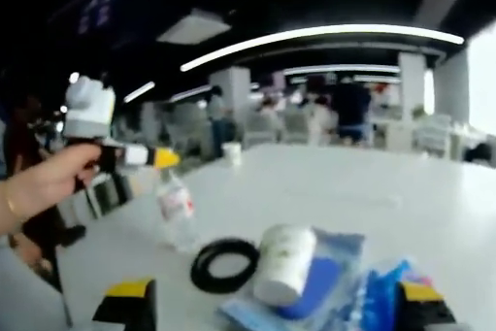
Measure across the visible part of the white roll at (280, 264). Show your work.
Real size ≈ 5.6 cm
Opposite edges: (259, 261), (309, 270)
Apparent size = √((309 - 259)² + (270 - 261)²) = 51 px
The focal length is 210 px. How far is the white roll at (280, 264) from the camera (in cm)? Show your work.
Distance from the camera = focal length · real size / apparent size = 210 · 5.6 / 51 = 23.1 cm
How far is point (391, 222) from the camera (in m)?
0.362
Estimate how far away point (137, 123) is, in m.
4.632
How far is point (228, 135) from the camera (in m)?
3.628
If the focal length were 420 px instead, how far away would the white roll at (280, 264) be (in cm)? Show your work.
Distance from the camera = focal length · real size / apparent size = 420 · 5.6 / 51 = 46.1 cm
